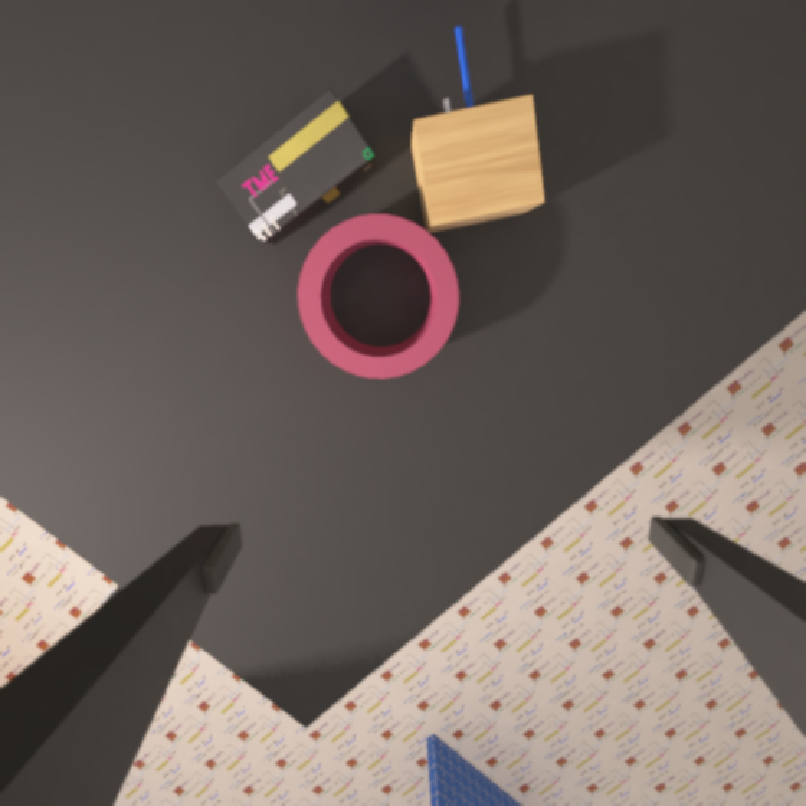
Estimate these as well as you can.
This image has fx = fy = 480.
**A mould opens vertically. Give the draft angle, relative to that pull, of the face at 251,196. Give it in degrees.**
90°

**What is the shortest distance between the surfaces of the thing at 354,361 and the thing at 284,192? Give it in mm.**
22 mm

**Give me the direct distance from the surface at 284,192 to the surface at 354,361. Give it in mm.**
119 mm

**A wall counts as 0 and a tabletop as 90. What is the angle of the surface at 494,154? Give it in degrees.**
90°

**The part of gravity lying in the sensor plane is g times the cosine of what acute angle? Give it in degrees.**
75°

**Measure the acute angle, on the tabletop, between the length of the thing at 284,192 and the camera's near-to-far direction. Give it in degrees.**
58°

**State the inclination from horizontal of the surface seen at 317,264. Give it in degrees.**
0°

